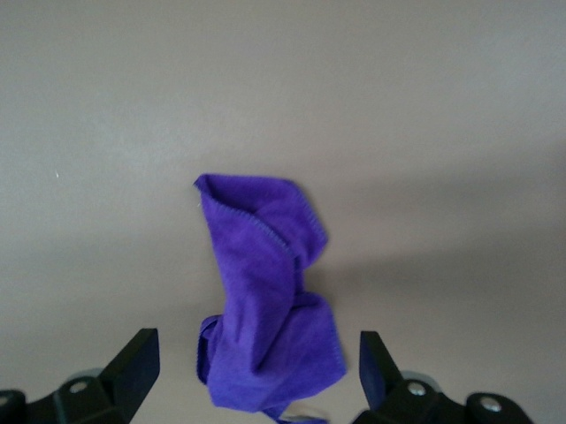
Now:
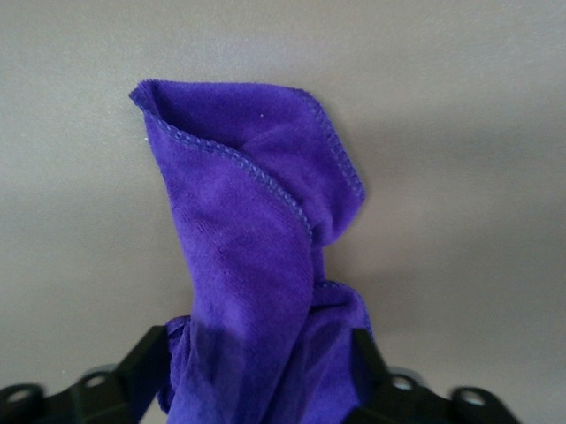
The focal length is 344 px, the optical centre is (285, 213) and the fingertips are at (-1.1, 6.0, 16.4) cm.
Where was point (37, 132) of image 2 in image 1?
[133, 201]
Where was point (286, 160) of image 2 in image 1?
[280, 219]
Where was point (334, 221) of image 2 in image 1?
[308, 254]
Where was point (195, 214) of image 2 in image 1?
[228, 249]
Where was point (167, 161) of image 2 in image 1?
[212, 219]
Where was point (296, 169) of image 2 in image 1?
[286, 224]
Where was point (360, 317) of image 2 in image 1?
[325, 312]
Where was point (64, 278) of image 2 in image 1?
[140, 290]
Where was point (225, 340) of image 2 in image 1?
[245, 318]
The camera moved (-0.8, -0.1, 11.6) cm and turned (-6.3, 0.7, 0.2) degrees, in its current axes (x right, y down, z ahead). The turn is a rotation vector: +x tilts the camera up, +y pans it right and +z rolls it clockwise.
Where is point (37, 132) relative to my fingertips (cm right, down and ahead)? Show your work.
In image 1: (133, 201)
Lens distortion: small
With the camera's turn undone = (133, 201) rotated by (6.3, -0.7, -0.2) degrees = (126, 163)
Shift in x = 126 - 37 = 89 px
Pixels from centre = 126 - 285 = -159 px
Depth = (focal length × move right - pixels from centre × move ahead) / shift = (344 × (-0.8) - (-159) × 11.6) / 89 = (-275.2 - (-1844.4)) / 89 = 1569.2 / 89 = 17.6 cm
Right of the camera ≈ -12.9 cm
Down from the camera ≈ -4.2 cm
Offset = (right, down, depth) - fingertips = (-12.9, -4.2, 17.6) - (-1.1, 6.0, 16.4) = (-11.8, -10.2, 1.2) cm
Would the fingertips close on that exact spot? no
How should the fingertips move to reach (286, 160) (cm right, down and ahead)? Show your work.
In image 1: (280, 219)
Lens distortion: small
With the camera's turn undone = (280, 219) rotated by (6.3, -0.7, -0.2) degrees = (276, 181)
Shift in y = 181 - 160 = 21 px
Pixels from centre = 181 - 213 = -32 px
Depth = (focal length × move down - pixels from centre × move ahead) / shift = (344 × (-0.1) - (-32) × 11.6) / 21 = (-34.4 - (-371.2)) / 21 = 336.8 / 21 = 16.0 cm
Right of the camera = (x - centre x) × depth / focal length = (286 - 285) × 16.0 / 344 = 0.0 cm
Down from the camera = (y - centre y) × depth / focal length = (160 - 213) × 16.0 / 344 = -2.5 cm
Offset = (right, down, depth) - fingertips = (0.0, -2.5, 16.0) - (-1.1, 6.0, 16.4) = (1.1, -8.5, -0.4) cm
Would the fingertips close on that exact spot? no
